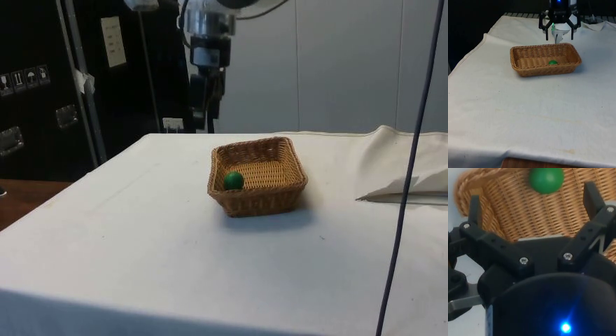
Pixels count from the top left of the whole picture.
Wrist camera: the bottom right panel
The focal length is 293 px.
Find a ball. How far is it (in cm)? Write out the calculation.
Pixel: (545, 177)
Edge pixels: (529, 177), (564, 177)
Apparent span = 564 - 529 = 35 px
Actual span ≈ 4.4 cm
Depth = focal length * actual span / apparent span = 293 * 4.4 / 35 = 36.8 cm
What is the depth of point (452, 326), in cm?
60.2
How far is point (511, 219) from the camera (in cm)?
43.9
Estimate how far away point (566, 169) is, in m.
0.393
